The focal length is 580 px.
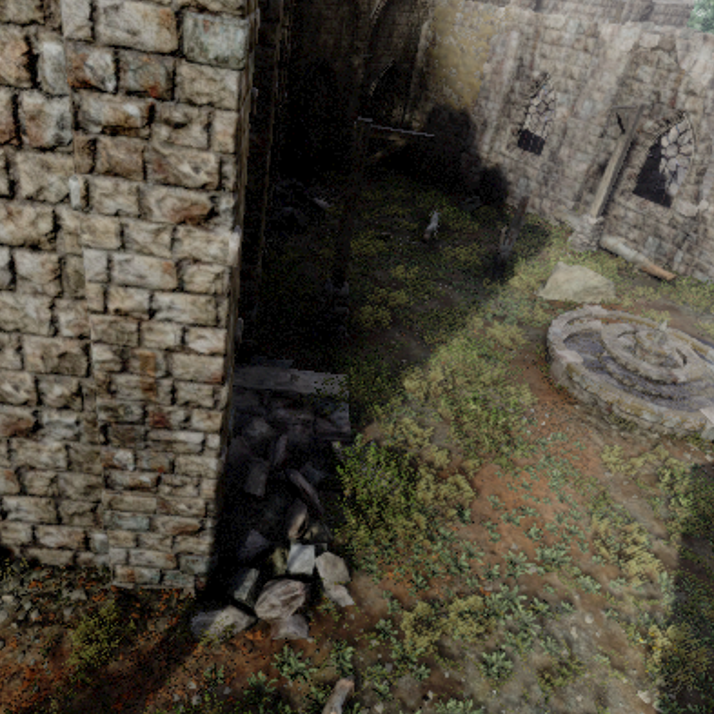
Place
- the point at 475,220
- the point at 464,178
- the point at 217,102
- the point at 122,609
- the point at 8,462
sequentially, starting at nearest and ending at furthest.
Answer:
1. the point at 217,102
2. the point at 8,462
3. the point at 122,609
4. the point at 475,220
5. the point at 464,178

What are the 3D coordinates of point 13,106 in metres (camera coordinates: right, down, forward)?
(-2.80, -2.05, 4.42)

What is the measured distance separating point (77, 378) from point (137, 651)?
11.0ft

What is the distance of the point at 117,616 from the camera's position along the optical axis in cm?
708

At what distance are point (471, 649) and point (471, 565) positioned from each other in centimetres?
121

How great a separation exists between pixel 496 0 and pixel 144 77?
28.1m

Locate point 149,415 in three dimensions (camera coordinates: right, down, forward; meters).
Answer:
(-2.17, 0.59, 5.96)

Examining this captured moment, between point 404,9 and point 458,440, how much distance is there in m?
21.3

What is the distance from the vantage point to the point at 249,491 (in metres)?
8.42

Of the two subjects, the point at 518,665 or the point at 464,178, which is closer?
the point at 518,665

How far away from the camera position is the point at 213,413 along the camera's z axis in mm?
5999

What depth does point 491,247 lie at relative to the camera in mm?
19380

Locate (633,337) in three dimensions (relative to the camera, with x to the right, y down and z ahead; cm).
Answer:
(619, -50, 1360)

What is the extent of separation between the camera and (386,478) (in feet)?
29.9

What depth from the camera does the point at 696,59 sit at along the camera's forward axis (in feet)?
97.7

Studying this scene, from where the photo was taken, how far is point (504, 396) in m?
12.0

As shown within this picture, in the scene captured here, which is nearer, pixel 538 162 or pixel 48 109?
pixel 48 109

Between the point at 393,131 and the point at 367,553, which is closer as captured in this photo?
the point at 367,553

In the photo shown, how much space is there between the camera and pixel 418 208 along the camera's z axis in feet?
73.3

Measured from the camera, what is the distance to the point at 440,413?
37.4 ft

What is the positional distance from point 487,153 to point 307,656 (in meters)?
21.6

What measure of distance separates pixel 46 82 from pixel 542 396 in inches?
414

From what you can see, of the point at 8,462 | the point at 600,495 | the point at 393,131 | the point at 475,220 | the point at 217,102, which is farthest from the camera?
the point at 475,220
